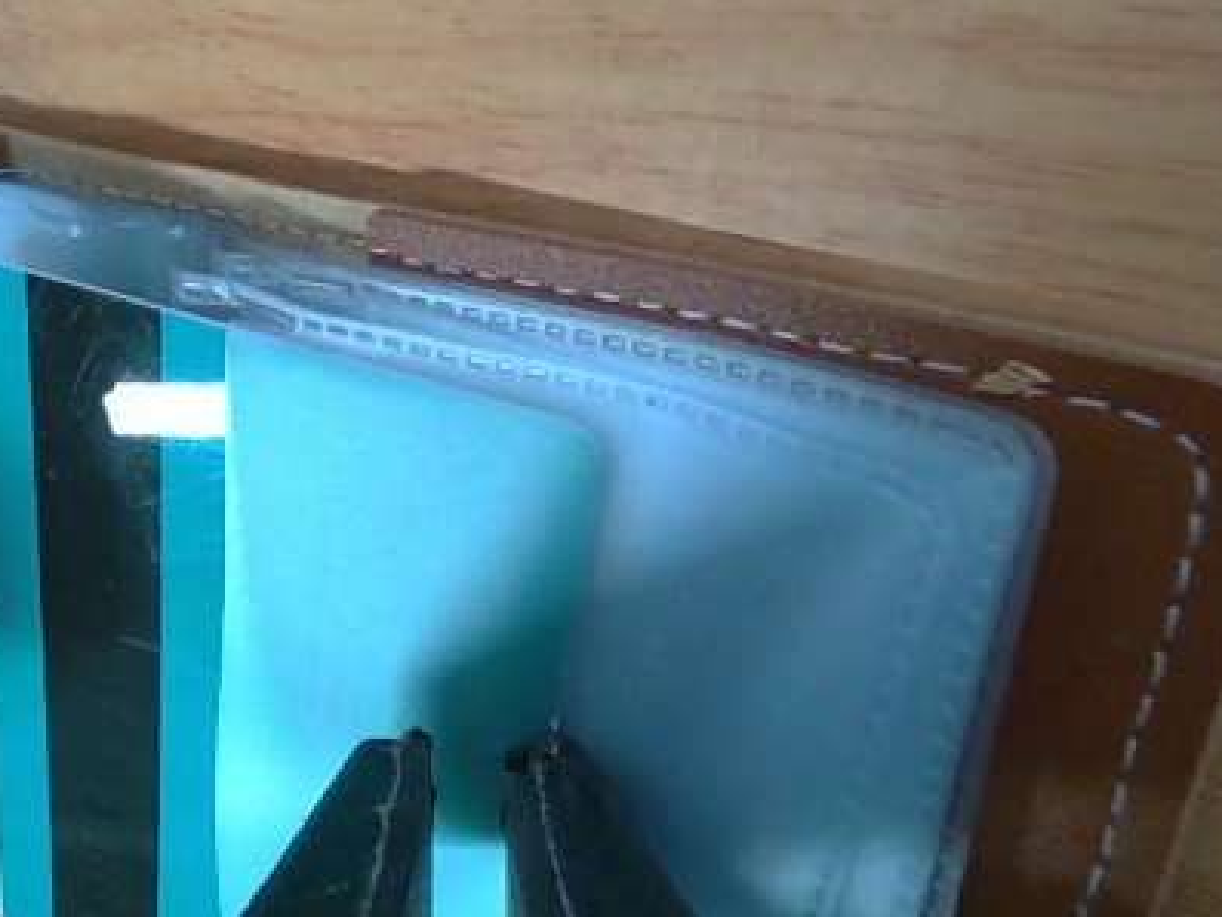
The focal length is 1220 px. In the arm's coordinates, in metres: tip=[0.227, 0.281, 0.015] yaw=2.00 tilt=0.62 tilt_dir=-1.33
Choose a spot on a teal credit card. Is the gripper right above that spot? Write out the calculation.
Teal credit card: at (269, 552)
Going straight down, the gripper lands at: (484, 788)
Offset right in the image ≈ -0.022 m
Offset up in the image ≈ 0.015 m
Image right, in the arm's axes = (cos(yaw), sin(yaw)) = (cos(2.00), sin(2.00)) = (-0.416, 0.909)
Image up, in the arm's axes = (-sin(yaw), cos(yaw)) = (-0.909, -0.416)
Move = offset right * image right + offset up * image up = -0.022 * (-0.416, 0.909) + 0.015 * (-0.909, -0.416) = (-0.004, -0.026) m
Goal = tip + move = (0.227, 0.281) + (-0.004, -0.026) = (0.223, 0.255) m
Distance to move = sqrt((-0.004)^2 + (-0.026)^2) = 0.026 m
Lined up (within 0.02 m)? 0.026 >= 0.02, so no
